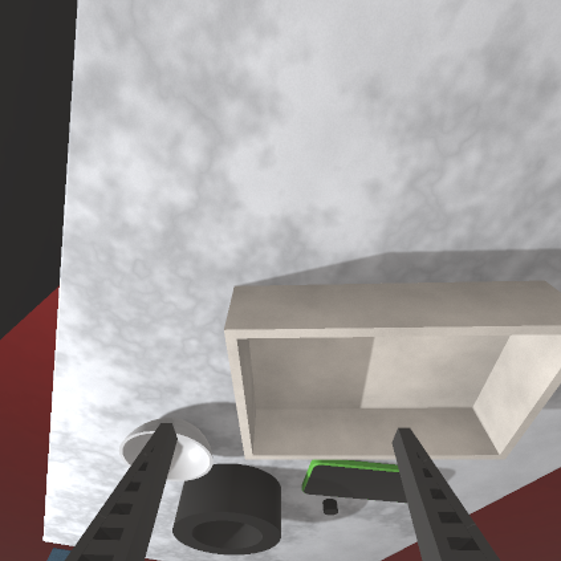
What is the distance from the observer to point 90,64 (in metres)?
0.15

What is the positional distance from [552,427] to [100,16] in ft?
1.44

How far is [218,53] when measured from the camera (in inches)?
5.97

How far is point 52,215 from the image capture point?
2.400 feet

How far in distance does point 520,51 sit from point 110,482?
1.629 feet

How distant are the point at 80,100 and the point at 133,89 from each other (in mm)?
27

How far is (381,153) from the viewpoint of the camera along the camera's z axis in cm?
17.2

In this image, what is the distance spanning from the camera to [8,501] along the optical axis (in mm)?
1868

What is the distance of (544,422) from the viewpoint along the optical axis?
0.936 ft

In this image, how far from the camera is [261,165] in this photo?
0.17 metres

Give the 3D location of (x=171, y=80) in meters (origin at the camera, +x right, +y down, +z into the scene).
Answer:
(-0.051, -0.092, 0.156)

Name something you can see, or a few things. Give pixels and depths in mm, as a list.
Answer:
- cap (330, 507): 356 mm
- phone (354, 480): 327 mm
- bowl (185, 454): 301 mm
- tray (398, 374): 250 mm

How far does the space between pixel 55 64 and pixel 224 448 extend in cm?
69.9

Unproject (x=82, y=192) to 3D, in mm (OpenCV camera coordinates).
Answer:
(-112, -48, 182)

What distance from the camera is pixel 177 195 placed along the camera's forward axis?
18.3cm
